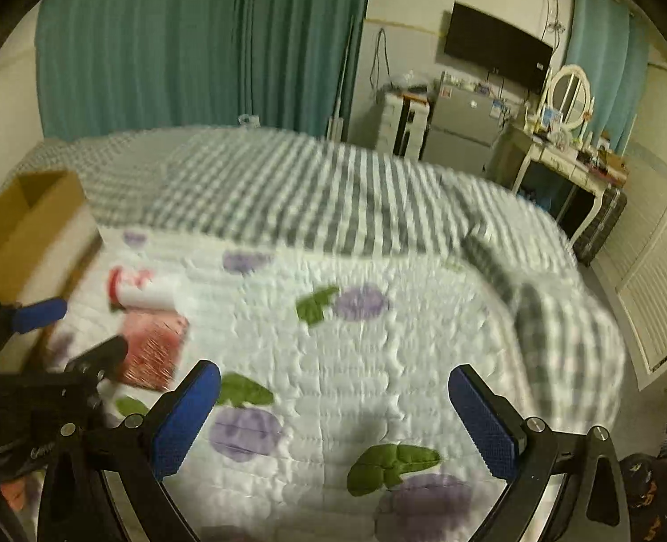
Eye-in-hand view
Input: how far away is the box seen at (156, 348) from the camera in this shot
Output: 180 millimetres
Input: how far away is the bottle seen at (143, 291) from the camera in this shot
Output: 192 millimetres
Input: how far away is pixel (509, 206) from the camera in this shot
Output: 344 millimetres
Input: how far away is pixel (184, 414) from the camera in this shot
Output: 71 millimetres
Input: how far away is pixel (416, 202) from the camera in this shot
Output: 316 millimetres
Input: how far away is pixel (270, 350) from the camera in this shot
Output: 189 millimetres
